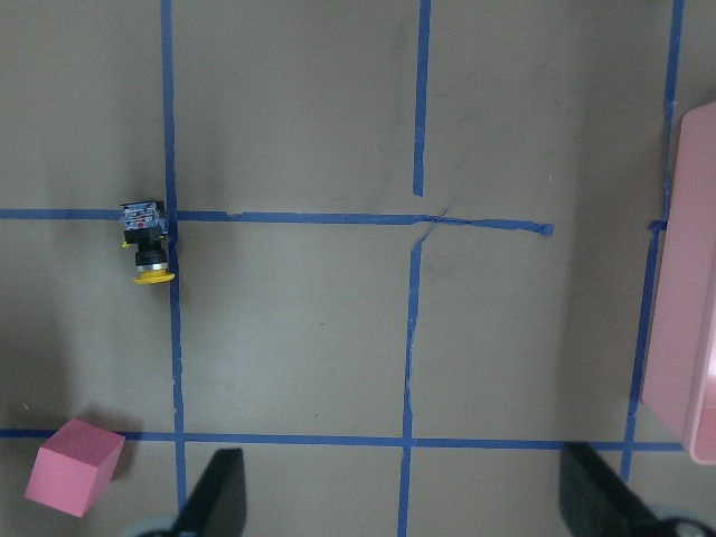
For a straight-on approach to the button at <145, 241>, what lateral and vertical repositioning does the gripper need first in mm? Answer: left by 216, up by 51
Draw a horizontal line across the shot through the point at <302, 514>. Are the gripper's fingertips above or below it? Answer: above
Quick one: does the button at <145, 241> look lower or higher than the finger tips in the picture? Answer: higher
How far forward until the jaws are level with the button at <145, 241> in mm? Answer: 331
